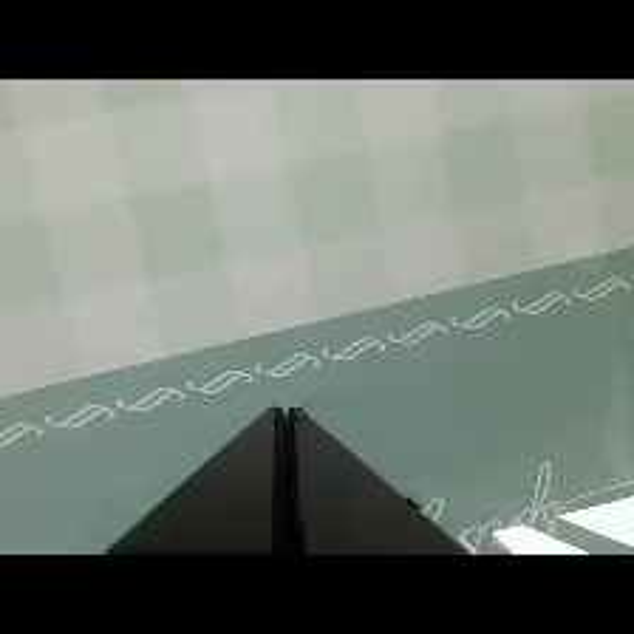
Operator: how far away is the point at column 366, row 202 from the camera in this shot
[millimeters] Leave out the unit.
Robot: 332
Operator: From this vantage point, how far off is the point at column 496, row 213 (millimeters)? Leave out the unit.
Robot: 345
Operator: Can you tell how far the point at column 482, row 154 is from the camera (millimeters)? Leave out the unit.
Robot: 338
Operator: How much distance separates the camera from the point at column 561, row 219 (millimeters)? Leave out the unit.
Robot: 351
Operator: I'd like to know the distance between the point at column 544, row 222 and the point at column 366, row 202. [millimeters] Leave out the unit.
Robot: 96
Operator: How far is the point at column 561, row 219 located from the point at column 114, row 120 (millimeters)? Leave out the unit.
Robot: 227
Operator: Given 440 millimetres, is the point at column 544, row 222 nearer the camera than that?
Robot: Yes
